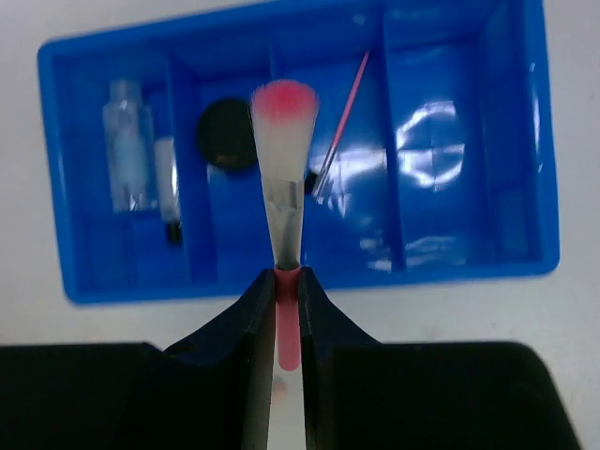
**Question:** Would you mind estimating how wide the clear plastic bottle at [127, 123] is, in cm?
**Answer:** about 3.7 cm

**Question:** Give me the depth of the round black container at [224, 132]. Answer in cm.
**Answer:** about 30.4 cm

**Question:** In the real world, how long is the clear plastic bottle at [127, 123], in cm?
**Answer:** about 11.2 cm

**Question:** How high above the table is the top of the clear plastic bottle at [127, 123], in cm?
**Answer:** about 3.7 cm

